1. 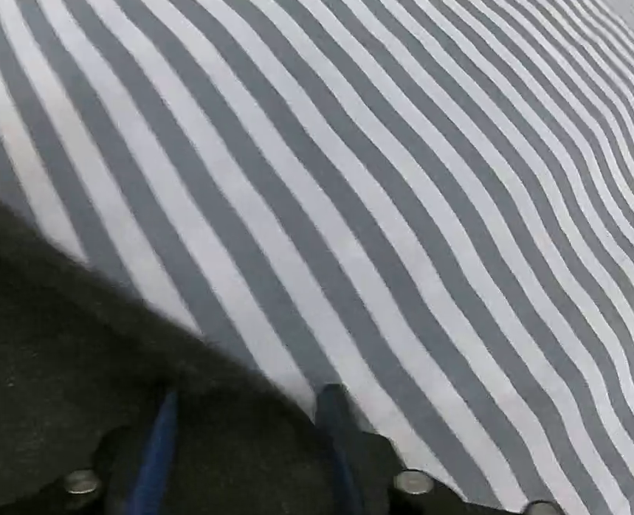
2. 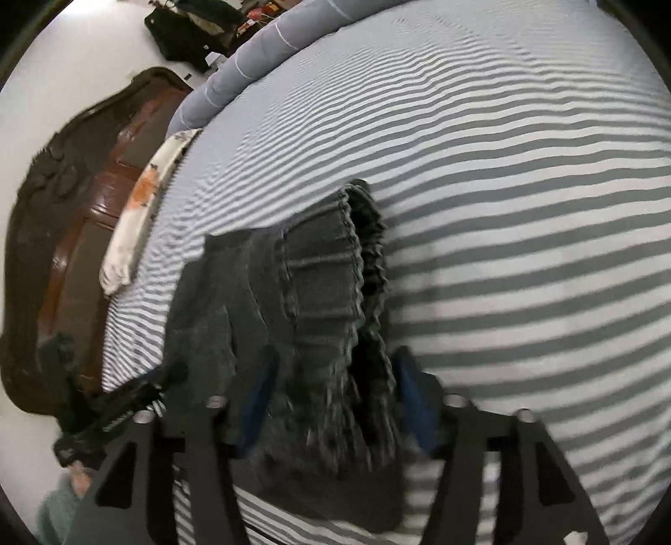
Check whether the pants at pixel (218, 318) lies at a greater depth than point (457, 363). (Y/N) Y.
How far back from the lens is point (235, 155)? ~37.8 cm.
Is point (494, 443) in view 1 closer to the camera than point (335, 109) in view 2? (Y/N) Y.
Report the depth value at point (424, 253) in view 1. ~14.7 cm.
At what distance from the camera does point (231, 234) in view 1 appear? ~13.5 cm.
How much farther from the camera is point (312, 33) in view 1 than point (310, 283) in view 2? 4.3 cm.
